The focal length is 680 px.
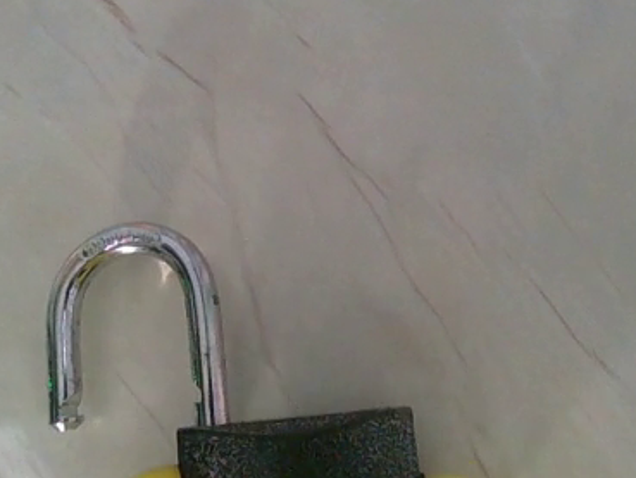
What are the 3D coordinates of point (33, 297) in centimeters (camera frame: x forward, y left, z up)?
(10.6, 4.5, -0.9)

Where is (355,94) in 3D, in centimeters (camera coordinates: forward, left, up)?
(10.8, -0.6, 2.3)

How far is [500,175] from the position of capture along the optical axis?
104 mm

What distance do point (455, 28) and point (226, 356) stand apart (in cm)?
6.3

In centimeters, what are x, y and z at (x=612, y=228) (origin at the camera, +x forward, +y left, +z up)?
(10.2, -4.4, 0.1)

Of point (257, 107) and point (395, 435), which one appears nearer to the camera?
point (395, 435)

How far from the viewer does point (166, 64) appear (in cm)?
11.1

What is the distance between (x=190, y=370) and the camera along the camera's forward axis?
0.102 meters

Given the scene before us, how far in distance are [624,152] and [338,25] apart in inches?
1.91

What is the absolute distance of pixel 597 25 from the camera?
0.107m

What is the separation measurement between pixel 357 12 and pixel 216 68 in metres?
0.025

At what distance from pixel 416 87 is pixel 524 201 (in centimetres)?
2.4

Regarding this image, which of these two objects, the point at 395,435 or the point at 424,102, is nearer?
the point at 395,435

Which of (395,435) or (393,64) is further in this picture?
(393,64)

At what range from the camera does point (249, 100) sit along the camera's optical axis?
0.358 ft

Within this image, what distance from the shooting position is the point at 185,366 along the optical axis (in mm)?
102

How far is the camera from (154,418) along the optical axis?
101mm

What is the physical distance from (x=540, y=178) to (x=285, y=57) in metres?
0.044

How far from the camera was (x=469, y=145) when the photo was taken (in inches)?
4.15

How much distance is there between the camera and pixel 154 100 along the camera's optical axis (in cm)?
11.0
